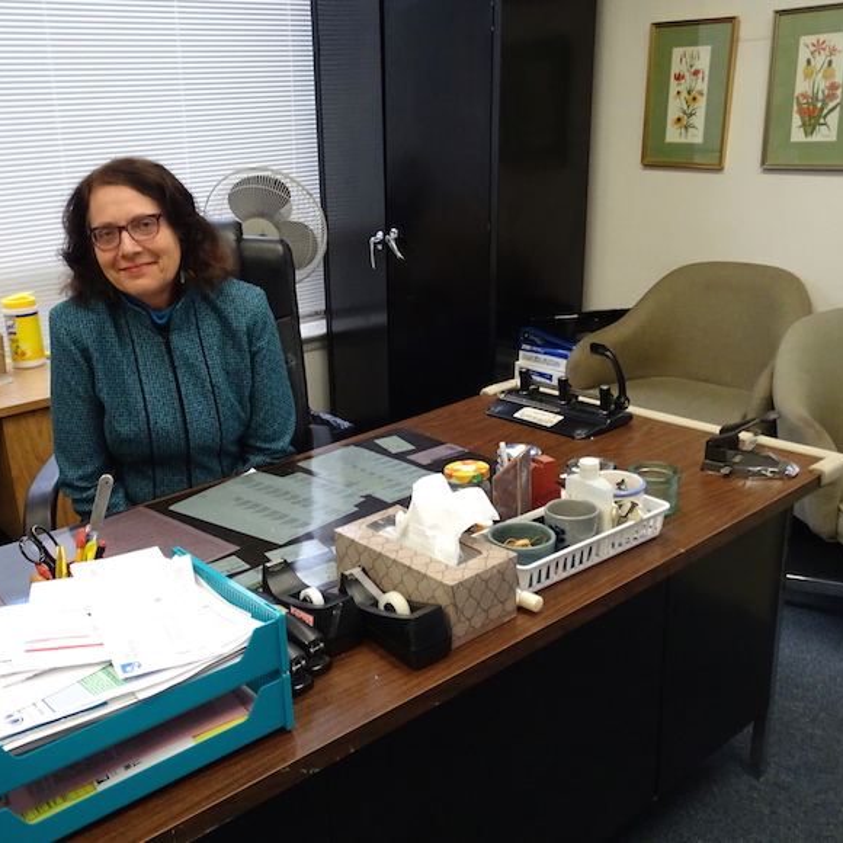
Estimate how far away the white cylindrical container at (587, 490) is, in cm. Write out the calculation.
Edge pixels: (599, 459), (599, 529)
Real size ≈ 10.6 cm
Size in pixels = 529 − 459 = 70 px
Focal length ≈ 890 px
Distance from the camera = focal length × real size ÷ size in pixels = 890 × 10.6 ÷ 70 = 134.8 cm
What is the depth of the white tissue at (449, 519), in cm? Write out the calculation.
Edge pixels: (414, 483), (491, 525)
Real size ≈ 11.4 cm
Size in pixels = √((491 − 414)² + (525 − 483)²) = 88 px
Distance from the camera = focal length × real size ÷ size in pixels = 890 × 11.4 ÷ 88 = 115.3 cm
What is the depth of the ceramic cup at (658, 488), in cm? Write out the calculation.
Edge pixels: (629, 465), (675, 511)
Real size ≈ 10.5 cm
Size in pixels = √((675 − 629)² + (511 − 465)²) = 65 px
Distance from the camera = focal length × real size ÷ size in pixels = 890 × 10.5 ÷ 65 = 143.8 cm
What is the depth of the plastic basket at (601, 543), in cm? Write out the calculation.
Edge pixels: (517, 571), (667, 502)
Real size ≈ 23.6 cm
Size in pixels = √((667 − 517)² + (571 − 502)²) = 165 px
Distance from the camera = focal length × real size ÷ size in pixels = 890 × 23.6 ÷ 165 = 127.3 cm
